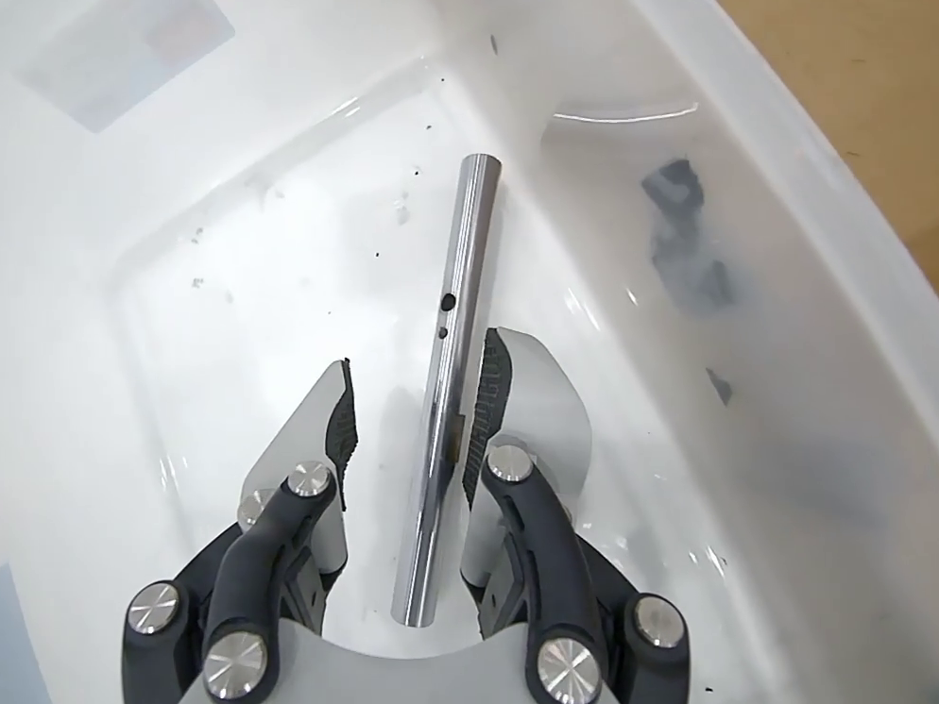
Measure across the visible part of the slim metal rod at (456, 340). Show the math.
Actual size ≈ 14.9 cm
Endpoints: (412, 626), (485, 155)
Size in pixels = √((485 − 412)² + (626 − 155)²) = 477 px
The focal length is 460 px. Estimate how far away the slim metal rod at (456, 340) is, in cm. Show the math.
Depth = focal length × actual size / size in pixels = 460 × 14.9 / 477 = 14.4 cm
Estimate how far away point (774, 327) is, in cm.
6.7
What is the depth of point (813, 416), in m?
0.067
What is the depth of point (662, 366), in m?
0.127
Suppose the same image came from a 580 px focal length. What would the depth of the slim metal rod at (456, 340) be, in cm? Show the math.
Depth = focal length × actual size / size in pixels = 580 × 14.9 / 477 = 18.1 cm
